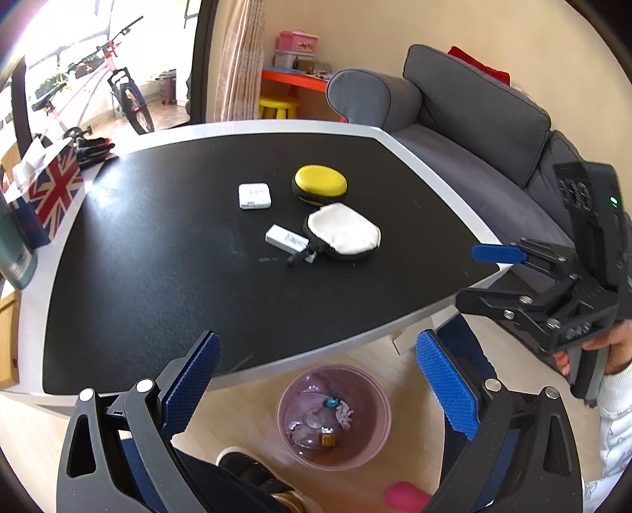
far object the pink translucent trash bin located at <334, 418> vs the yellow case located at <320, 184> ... pink translucent trash bin
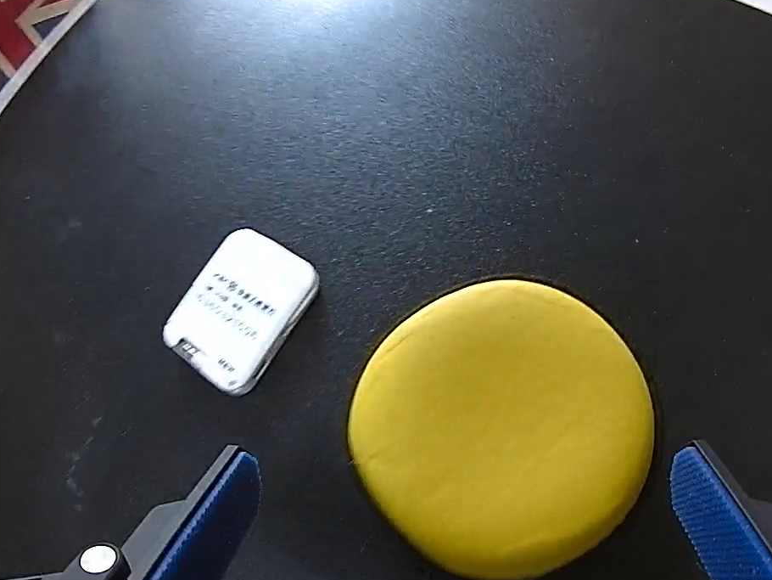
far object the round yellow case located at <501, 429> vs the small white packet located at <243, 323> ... small white packet
